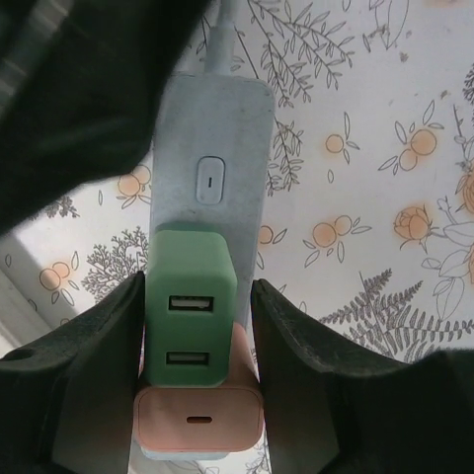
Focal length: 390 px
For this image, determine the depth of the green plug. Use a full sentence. The estimated depth of the green plug from the camera is 11.4 cm.
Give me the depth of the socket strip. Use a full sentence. From where the picture was taken, the socket strip is about 13.9 cm away.
